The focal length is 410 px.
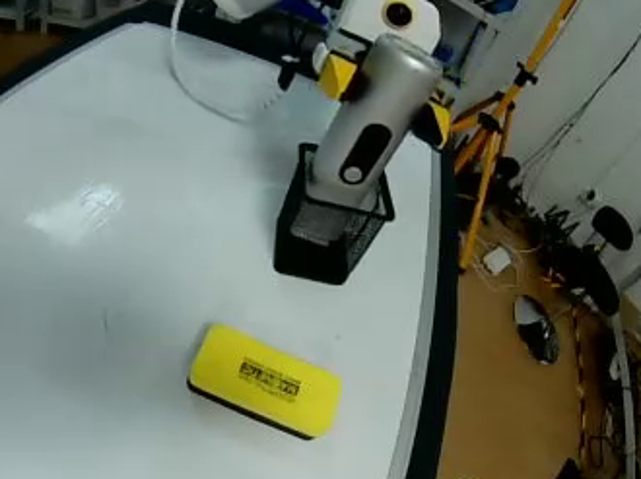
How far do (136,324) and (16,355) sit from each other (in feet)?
0.32

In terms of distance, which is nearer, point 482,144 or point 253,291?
point 253,291

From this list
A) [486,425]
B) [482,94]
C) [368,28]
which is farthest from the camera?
[482,94]

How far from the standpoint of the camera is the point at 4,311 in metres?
0.24

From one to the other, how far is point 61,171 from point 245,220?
0.648ft

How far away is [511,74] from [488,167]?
2.577 feet

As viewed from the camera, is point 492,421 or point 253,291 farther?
point 492,421

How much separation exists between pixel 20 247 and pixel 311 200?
25.0 cm

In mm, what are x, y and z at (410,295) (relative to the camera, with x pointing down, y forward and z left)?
(57, 428, -97)

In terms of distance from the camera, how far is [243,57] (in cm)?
64.5

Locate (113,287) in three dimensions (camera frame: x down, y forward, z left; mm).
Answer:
(36, 298, 165)

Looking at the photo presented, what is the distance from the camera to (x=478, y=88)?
84.52 inches

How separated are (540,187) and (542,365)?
1.28 meters

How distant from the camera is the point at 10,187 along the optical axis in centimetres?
31.6

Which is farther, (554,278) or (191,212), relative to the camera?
(554,278)

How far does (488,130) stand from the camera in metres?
1.66

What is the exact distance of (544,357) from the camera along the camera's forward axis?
1.73 m

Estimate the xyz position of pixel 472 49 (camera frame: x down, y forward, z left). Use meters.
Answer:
(-1.011, 1.896, -0.840)

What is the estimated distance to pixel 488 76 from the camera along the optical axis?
2084 millimetres

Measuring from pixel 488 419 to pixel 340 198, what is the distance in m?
1.44

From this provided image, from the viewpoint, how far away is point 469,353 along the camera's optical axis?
155.6 cm

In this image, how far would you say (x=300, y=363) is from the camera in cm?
29.5

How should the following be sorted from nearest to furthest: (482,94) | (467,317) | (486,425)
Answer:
(486,425) → (467,317) → (482,94)
